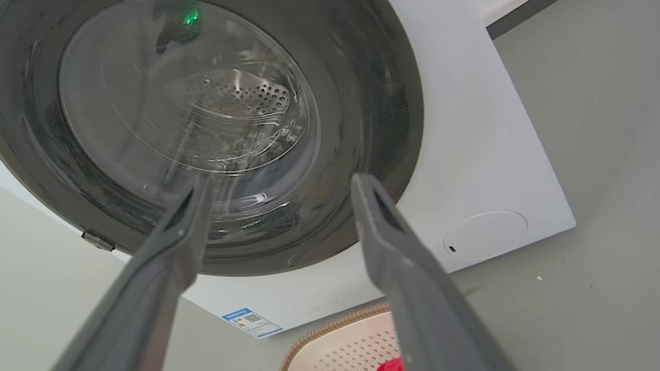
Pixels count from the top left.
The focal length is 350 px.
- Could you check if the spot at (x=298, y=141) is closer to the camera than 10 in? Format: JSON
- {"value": false}
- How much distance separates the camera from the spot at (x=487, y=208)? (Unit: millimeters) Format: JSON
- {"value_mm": 529}
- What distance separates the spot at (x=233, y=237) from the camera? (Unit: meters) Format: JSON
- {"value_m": 0.509}
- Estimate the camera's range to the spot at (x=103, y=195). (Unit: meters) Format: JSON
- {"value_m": 0.451}
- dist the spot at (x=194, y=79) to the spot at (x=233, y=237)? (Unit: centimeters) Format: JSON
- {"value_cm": 23.2}
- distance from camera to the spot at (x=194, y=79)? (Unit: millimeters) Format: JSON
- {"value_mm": 406}
